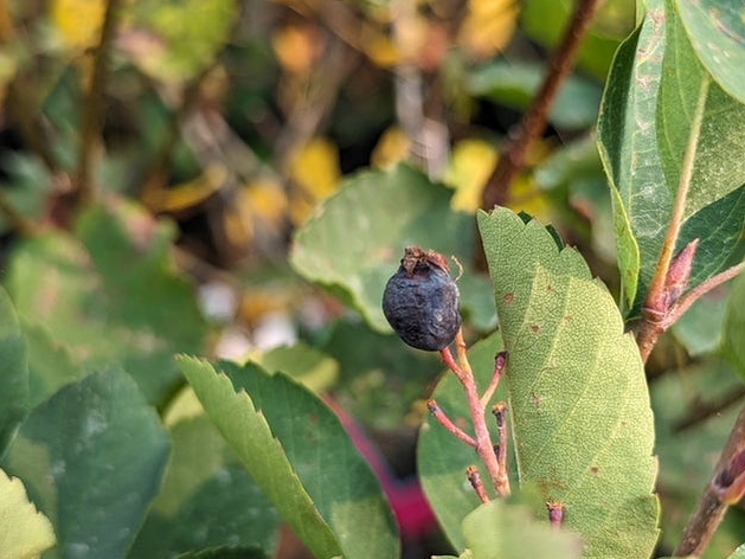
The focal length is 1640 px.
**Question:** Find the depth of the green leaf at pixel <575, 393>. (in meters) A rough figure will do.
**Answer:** About 0.18 m from the camera.

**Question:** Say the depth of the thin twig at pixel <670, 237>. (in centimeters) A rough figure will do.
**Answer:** Close to 19 cm.

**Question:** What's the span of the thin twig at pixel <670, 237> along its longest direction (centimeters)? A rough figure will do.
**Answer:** I'd guess 3 cm.

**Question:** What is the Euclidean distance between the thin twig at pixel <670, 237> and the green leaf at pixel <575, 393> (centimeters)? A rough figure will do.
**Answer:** It's about 2 cm.

